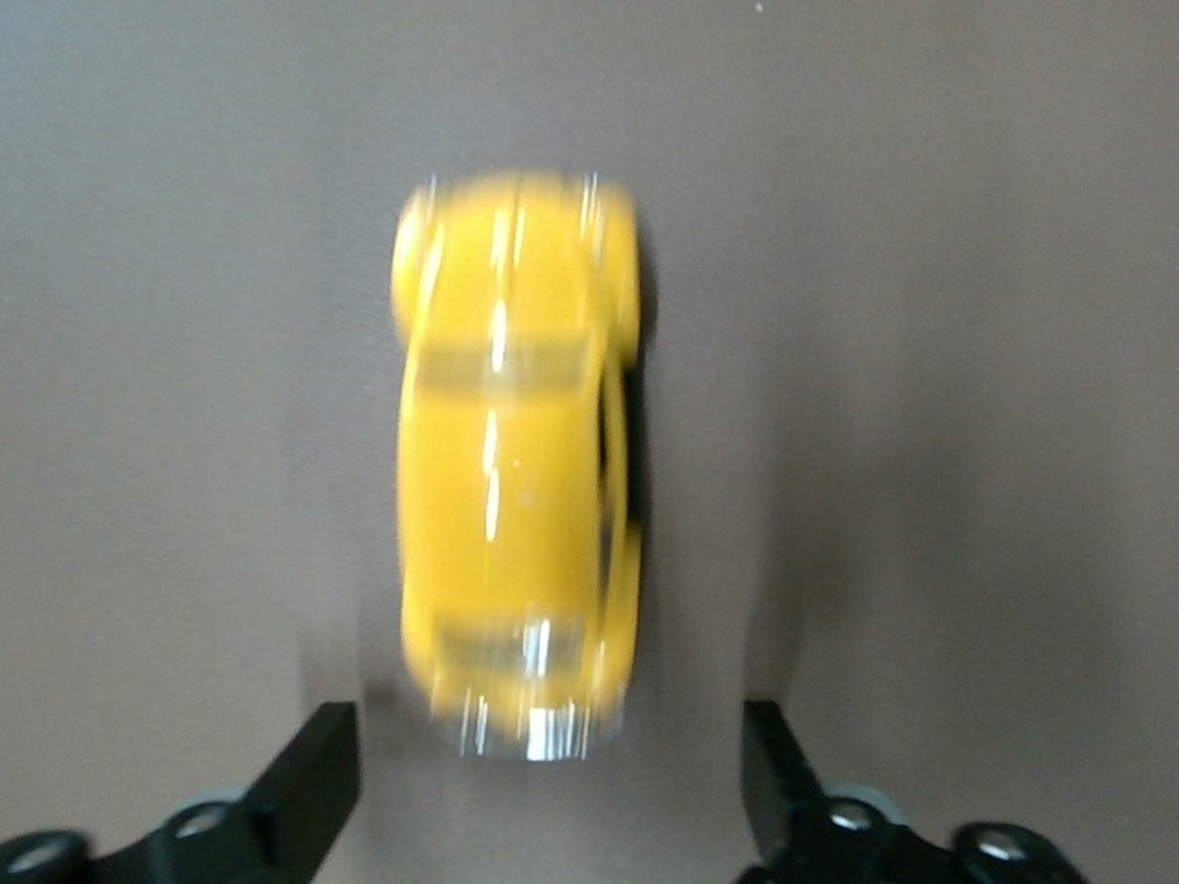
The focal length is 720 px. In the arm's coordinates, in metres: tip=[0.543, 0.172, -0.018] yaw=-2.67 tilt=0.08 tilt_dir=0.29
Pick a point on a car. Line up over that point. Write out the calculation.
Car: pixel (518, 452)
Spot straight below the gripper: (550, 719)
Gap right in the image ~ 0.003 m
Gap up in the image ~ 0.065 m
Image right, in the arm's axes = (cos(yaw), sin(yaw)) = (cos(-2.67), sin(-2.67)) = (-0.891, -0.454)
Image up, in the arm's axes = (-sin(yaw), cos(yaw)) = (0.454, -0.891)
Move = gap right * image right + gap up * image up = 0.003 * (-0.891, -0.454) + 0.065 * (0.454, -0.891) = (0.027, -0.059) m
Goal = tip + move = (0.543, 0.172) + (0.027, -0.059) = (0.570, 0.113) m
Length of the move = sqrt(0.027**2 + (-0.059)**2) = 0.065 m
Lined up before moving (within 0.02 m)? 0.065 >= 0.02, so no
